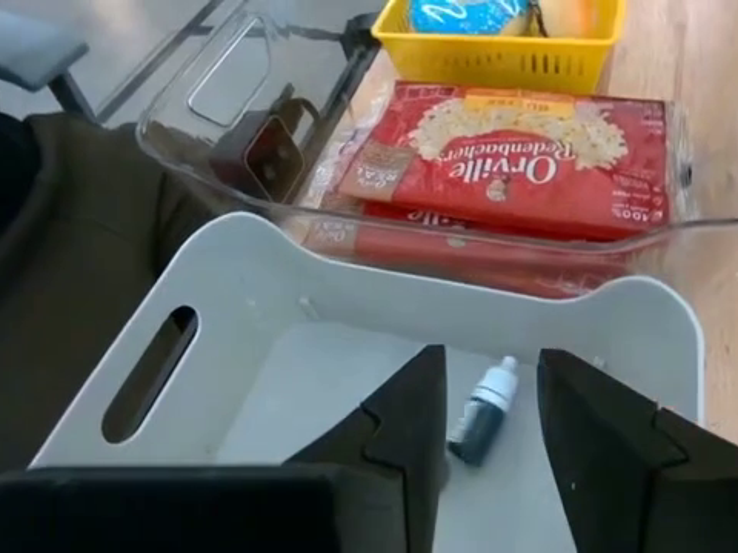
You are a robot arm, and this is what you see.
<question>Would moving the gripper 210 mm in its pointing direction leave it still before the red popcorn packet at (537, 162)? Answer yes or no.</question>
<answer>no</answer>
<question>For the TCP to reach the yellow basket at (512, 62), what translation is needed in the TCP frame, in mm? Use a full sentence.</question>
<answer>From the current fingertip position, the yellow basket at (512, 62) is reached by moving 32 mm to the right, 73 mm up and 234 mm forward.</answer>
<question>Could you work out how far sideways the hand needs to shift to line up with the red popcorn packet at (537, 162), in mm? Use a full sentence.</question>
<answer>Lining my fingers up with the red popcorn packet at (537, 162) takes a sideways move of 36 mm to the right.</answer>
